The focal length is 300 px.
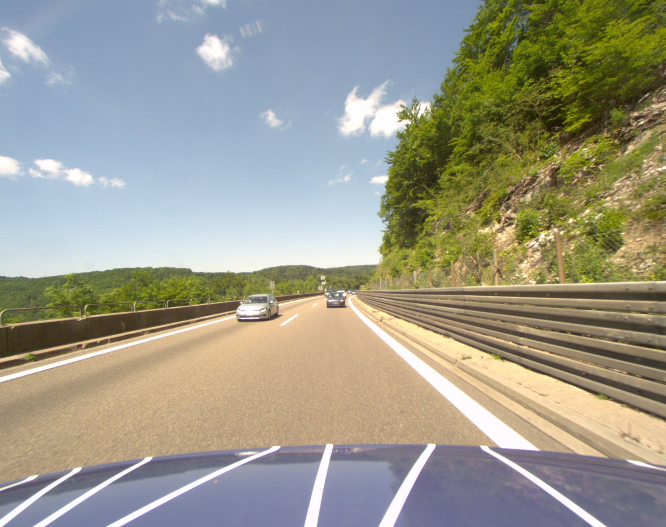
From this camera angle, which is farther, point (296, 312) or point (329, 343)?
point (296, 312)

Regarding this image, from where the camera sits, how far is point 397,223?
5260 centimetres

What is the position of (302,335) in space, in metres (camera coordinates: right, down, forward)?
(-1.13, 2.69, 11.02)

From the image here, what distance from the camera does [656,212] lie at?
6.48 meters

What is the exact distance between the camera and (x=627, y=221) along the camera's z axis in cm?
713

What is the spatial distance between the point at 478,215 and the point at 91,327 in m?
20.2

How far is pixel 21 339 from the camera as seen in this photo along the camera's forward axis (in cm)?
739

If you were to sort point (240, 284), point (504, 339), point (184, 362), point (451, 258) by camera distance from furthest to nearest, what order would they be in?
point (240, 284) > point (451, 258) > point (184, 362) > point (504, 339)

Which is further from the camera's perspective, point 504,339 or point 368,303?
point 368,303

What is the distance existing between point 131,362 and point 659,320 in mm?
9633

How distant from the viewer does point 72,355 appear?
8.03 metres

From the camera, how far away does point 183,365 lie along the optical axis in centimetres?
693

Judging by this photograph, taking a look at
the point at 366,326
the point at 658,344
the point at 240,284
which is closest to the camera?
the point at 658,344

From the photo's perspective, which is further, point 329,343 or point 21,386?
point 329,343

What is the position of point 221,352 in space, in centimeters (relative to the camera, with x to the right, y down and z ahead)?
(-316, 253, 831)

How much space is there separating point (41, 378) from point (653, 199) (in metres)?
13.6

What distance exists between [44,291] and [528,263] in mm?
21430

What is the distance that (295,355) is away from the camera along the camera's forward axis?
298 inches

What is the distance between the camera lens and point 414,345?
8443 mm

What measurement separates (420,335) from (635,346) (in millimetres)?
6493

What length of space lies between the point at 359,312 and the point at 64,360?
16.4m

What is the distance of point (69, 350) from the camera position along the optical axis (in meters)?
8.18

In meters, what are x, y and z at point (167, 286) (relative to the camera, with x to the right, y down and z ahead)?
(-14.20, 2.02, 25.67)
